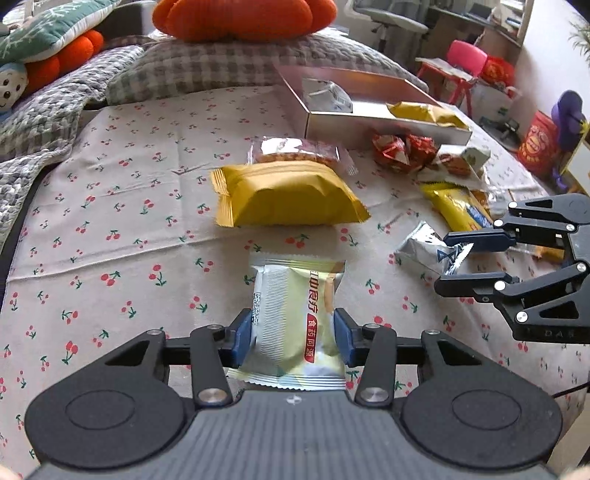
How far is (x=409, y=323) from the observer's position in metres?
0.177

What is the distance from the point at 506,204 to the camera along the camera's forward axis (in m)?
0.238

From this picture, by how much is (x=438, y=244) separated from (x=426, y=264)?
17 mm

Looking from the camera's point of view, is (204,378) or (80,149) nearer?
(204,378)

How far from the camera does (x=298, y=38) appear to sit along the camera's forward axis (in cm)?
41.8

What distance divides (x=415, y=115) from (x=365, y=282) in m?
0.287

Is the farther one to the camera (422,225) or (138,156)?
(138,156)

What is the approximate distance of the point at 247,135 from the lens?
0.994ft

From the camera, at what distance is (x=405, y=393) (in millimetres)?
147

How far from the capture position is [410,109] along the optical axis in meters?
0.339

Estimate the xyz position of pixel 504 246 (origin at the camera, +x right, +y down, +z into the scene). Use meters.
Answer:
(0.156, -0.003, 0.158)

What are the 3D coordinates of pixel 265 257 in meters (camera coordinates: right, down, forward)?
(-0.017, 0.004, 0.176)

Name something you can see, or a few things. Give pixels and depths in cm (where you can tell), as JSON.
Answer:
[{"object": "shallow open box", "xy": [369, 124], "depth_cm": 27.1}, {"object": "white packet", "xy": [326, 96], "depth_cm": 28.0}, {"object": "cherry-print cloth", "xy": [129, 222], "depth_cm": 21.1}, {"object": "clear-wrapped pink biscuit", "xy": [295, 151]}, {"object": "large yellow packet", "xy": [288, 198], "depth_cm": 19.4}]

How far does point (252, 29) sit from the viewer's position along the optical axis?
0.335 m

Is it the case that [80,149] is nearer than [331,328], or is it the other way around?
[331,328]

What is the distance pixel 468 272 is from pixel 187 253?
0.769 ft

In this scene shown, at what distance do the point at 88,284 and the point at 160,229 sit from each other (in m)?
0.077

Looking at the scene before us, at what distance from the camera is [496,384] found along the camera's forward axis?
5.0 centimetres
